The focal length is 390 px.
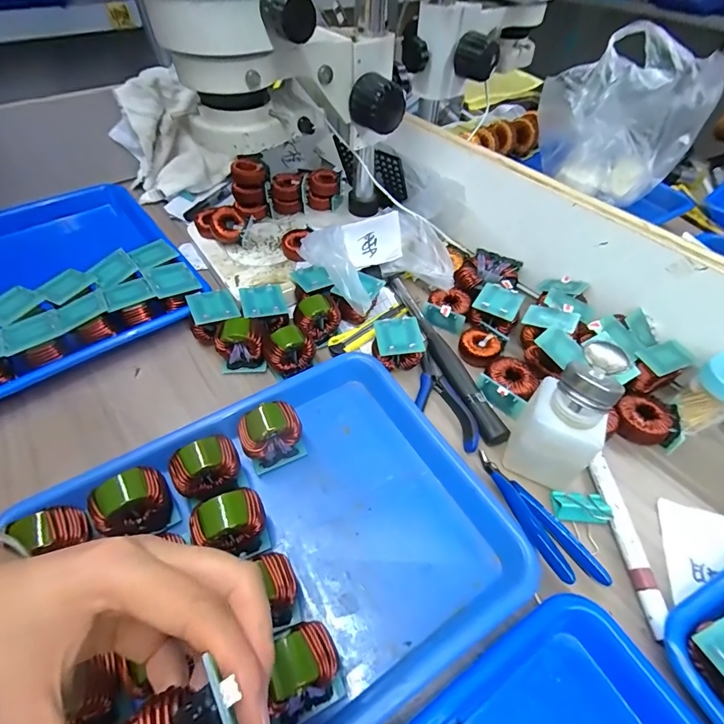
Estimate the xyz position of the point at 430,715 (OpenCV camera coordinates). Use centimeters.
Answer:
(3.9, 20.0, 22.7)

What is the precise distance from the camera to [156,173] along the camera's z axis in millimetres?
610

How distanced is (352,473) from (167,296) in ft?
0.891

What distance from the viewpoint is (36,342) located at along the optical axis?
0.375 m

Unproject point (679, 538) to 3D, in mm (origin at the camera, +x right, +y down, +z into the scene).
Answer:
(257, 143, 317)

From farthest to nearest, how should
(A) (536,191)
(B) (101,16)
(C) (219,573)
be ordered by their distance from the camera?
(B) (101,16) > (A) (536,191) > (C) (219,573)

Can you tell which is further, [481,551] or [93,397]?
[93,397]

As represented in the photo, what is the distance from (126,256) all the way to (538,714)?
54.1 cm

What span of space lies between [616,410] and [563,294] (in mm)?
134

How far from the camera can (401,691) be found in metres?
0.228

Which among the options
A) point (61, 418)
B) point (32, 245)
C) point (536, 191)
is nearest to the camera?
point (61, 418)

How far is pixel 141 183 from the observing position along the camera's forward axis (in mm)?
630

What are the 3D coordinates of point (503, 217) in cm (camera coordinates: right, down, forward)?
(17.9, -18.1, 48.8)

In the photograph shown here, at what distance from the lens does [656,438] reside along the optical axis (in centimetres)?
35.9

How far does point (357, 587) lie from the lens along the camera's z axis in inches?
11.31

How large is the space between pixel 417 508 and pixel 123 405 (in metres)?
0.301

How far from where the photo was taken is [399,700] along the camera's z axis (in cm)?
22.6

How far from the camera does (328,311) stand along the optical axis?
1.364ft

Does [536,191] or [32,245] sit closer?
[536,191]

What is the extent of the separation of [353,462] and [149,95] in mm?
599

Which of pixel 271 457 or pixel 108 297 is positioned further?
pixel 108 297

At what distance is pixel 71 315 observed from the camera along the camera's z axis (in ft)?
1.313

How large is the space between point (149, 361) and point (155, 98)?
16.60 inches
